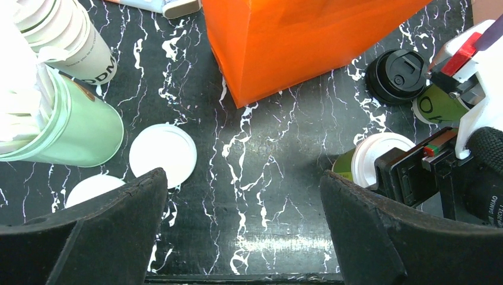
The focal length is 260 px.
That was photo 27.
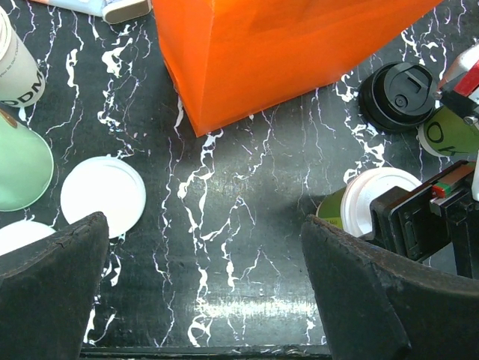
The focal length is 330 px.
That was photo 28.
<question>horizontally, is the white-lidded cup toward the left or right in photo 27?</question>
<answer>right</answer>
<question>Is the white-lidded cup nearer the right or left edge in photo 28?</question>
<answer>right</answer>
